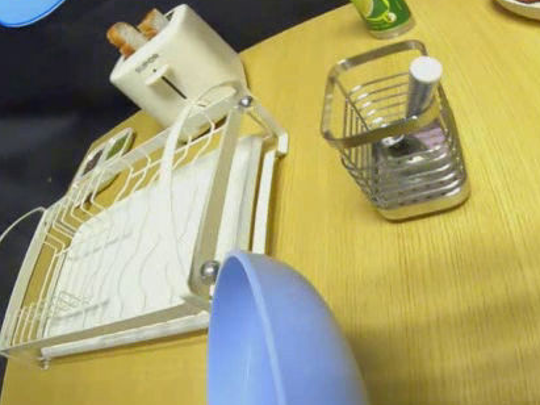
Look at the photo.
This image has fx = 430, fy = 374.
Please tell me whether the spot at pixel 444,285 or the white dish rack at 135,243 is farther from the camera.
The white dish rack at 135,243

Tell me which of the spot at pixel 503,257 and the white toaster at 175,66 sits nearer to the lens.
The spot at pixel 503,257

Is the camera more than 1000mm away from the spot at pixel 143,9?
No

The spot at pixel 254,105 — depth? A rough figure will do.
0.41m

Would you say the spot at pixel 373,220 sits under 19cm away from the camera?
No

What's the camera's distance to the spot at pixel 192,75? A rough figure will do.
0.51m

